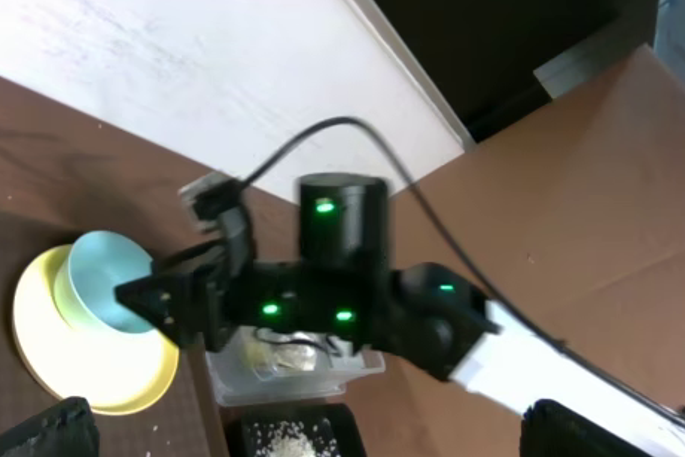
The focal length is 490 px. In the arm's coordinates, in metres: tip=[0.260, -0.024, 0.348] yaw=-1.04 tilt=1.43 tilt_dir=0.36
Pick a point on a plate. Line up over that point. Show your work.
Plate: pixel (107, 368)
Spot straight below the gripper: below the picture
Error right in the picture: about 0.111 m
Error up in the picture: about 0.254 m
Picture right, in the arm's axes = (cos(yaw), sin(yaw)) = (cos(-1.04), sin(-1.04)) = (0.506, -0.862)
Picture up, in the arm's axes = (-sin(yaw), cos(yaw)) = (0.862, 0.506)
Move = error right * picture right + error up * picture up = 0.111 * (0.506, -0.862) + 0.254 * (0.862, 0.506) = (0.275, 0.033) m
New position = tip + move = (0.260, -0.024) + (0.275, 0.033) = (0.535, 0.009) m
Length of the move = sqrt(0.275^2 + 0.033^2) = 0.277 m
Lined up already (within 0.02 m)? 0.277 >= 0.02, so no
